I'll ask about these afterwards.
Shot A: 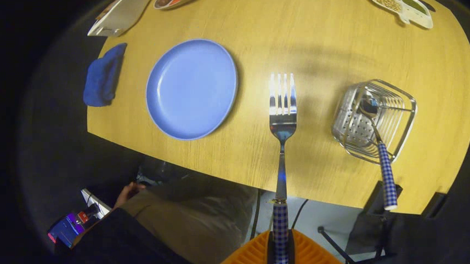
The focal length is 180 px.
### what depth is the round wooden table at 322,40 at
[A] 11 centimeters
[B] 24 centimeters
B

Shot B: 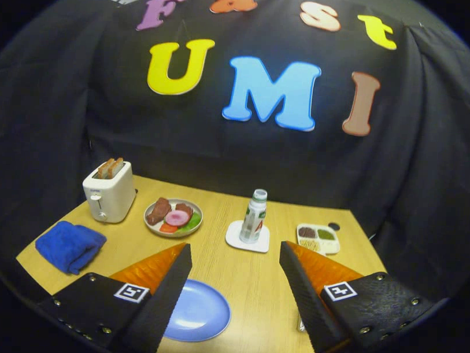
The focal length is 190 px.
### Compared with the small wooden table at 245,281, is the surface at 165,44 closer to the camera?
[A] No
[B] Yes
A

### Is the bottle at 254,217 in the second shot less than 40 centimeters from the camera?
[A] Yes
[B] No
B

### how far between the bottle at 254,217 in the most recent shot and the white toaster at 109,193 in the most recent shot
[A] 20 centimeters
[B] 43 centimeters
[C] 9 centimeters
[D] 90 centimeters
B

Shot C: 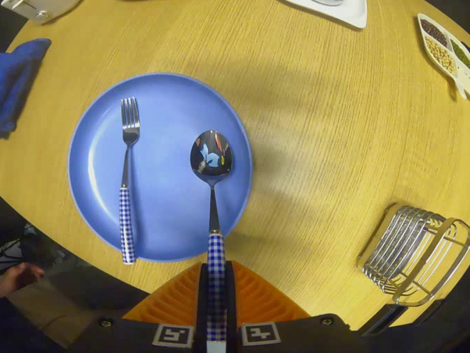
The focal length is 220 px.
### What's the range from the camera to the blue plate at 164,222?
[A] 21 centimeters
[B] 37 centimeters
A

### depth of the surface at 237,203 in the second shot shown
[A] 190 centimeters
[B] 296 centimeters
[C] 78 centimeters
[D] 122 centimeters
C

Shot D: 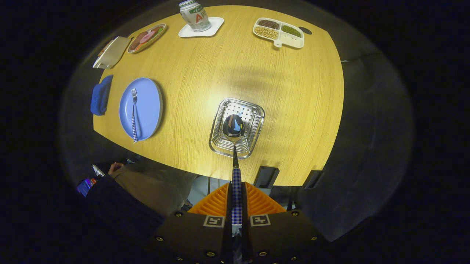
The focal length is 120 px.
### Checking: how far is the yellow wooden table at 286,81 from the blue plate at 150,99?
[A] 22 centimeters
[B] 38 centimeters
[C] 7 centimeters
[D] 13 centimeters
B

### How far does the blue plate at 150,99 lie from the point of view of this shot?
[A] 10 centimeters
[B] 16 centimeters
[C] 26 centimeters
C

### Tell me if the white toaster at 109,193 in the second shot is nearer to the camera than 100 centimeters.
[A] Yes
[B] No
A

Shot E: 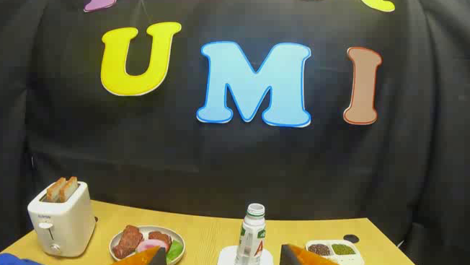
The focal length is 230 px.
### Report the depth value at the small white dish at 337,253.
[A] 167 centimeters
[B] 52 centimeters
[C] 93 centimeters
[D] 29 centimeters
B

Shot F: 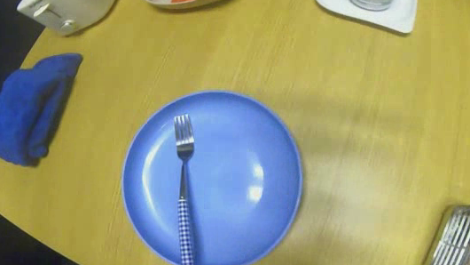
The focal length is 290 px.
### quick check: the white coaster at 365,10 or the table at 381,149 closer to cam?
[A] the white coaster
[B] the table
B

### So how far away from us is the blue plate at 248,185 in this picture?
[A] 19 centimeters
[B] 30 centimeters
B

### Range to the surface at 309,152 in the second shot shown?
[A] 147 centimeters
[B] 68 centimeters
B

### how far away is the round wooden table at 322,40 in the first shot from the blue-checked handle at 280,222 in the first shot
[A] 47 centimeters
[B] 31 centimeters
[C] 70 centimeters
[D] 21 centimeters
B

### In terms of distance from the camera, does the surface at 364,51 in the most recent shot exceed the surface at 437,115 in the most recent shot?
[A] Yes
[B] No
A

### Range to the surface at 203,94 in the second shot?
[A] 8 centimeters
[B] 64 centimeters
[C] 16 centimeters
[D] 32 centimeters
B

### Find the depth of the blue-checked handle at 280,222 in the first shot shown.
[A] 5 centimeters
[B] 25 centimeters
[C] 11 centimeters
C

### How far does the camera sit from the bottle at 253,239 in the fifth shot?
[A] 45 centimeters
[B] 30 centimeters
A

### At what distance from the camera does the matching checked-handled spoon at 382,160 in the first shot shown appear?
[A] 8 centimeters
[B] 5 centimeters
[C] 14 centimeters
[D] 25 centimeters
C

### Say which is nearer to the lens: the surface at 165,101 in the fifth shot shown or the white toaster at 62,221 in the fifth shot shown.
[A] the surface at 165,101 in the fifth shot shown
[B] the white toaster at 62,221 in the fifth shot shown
B

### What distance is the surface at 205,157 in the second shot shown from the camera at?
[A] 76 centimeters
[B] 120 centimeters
A

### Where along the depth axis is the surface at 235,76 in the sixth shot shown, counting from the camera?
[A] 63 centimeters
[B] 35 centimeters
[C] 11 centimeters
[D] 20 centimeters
B

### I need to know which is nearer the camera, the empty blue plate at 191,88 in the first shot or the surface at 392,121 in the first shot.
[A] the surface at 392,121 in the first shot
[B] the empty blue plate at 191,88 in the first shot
A

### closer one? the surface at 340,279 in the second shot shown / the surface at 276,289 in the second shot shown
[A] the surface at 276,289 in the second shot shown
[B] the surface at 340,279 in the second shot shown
B

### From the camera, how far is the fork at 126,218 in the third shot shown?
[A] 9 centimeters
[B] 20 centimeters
B

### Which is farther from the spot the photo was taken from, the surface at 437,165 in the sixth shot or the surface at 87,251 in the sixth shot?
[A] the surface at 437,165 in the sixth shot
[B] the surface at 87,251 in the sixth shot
B

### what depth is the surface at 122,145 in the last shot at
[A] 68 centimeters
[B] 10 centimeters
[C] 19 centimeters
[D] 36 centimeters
D

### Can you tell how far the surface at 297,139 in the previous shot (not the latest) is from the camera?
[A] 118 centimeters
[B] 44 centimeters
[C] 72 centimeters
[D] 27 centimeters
C

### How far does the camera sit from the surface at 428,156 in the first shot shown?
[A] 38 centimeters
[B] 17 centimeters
B

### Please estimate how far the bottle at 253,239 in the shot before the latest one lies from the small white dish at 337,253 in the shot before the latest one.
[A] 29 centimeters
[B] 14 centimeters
A

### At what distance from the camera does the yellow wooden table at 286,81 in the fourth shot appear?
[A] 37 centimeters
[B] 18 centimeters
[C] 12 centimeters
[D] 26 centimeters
D

